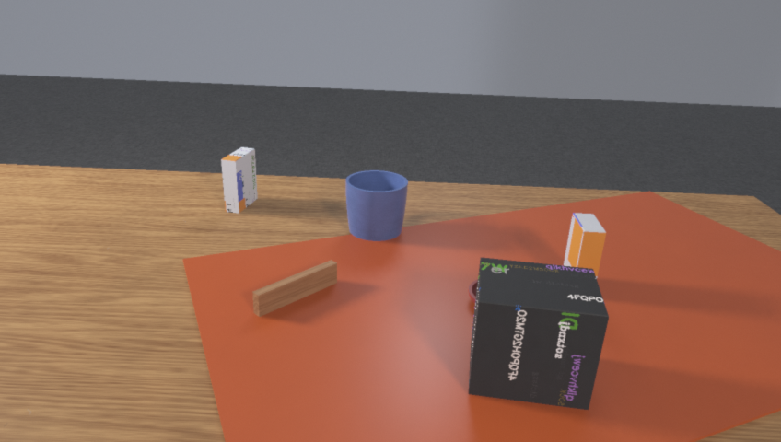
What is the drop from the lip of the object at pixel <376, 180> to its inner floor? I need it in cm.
6
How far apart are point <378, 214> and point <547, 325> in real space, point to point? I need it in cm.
31
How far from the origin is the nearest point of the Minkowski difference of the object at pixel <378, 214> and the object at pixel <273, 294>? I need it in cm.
10
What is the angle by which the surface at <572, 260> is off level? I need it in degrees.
90
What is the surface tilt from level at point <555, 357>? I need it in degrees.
90
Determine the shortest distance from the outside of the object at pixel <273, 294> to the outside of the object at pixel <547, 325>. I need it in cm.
17
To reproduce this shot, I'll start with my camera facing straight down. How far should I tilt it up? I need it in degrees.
66
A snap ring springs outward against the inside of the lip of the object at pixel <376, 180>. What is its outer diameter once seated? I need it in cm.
7
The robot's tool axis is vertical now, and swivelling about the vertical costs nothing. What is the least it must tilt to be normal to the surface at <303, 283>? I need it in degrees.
89
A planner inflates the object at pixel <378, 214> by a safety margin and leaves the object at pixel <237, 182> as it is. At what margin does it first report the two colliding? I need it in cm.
15
